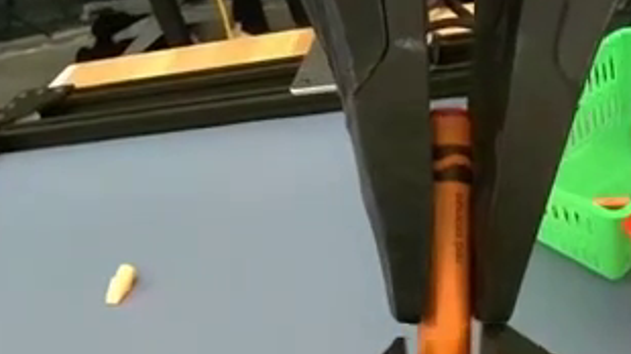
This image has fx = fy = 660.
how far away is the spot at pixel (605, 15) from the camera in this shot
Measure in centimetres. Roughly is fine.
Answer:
10 cm
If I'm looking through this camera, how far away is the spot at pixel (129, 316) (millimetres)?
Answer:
393 mm
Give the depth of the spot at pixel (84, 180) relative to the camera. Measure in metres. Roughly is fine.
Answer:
0.54 m
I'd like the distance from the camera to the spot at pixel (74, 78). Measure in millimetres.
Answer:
729 mm
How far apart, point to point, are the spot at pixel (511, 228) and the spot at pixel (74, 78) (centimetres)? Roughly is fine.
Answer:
70 cm
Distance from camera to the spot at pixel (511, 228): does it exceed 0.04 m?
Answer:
yes
